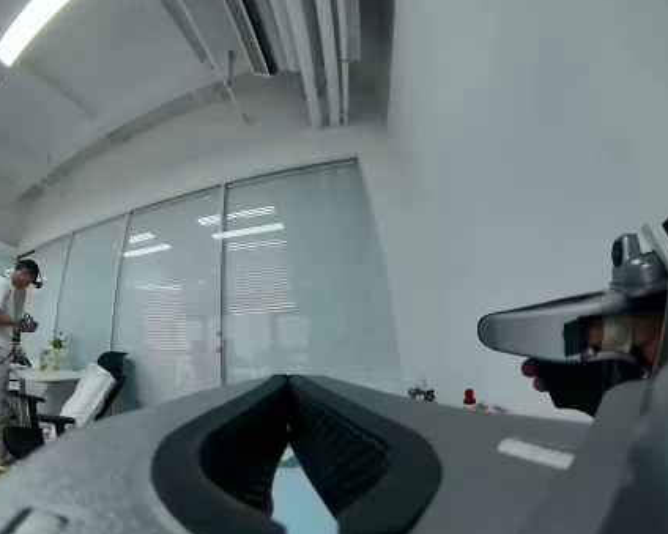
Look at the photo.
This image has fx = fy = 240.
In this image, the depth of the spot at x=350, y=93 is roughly 194 cm.
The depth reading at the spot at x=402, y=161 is 159 cm.
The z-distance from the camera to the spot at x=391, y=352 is 132 cm.
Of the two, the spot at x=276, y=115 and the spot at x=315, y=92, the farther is the spot at x=276, y=115.
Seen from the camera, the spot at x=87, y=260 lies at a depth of 165 cm.
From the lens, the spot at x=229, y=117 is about 198 cm away.
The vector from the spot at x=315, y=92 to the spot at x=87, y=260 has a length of 273 cm.
